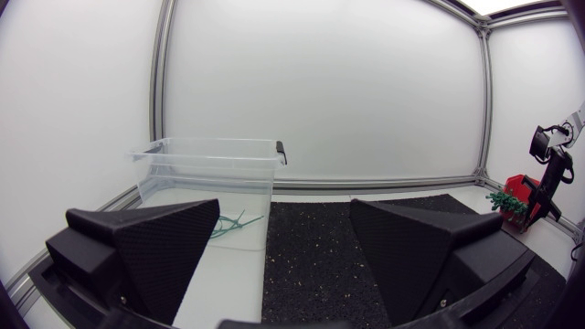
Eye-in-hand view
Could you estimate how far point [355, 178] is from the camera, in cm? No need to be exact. approximately 65 cm
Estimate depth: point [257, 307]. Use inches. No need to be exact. approximately 8 in
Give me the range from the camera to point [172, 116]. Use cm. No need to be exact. approximately 59 cm
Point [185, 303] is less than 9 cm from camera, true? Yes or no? no
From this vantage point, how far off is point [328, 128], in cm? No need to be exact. approximately 62 cm
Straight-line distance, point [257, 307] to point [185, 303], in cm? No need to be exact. approximately 10 cm
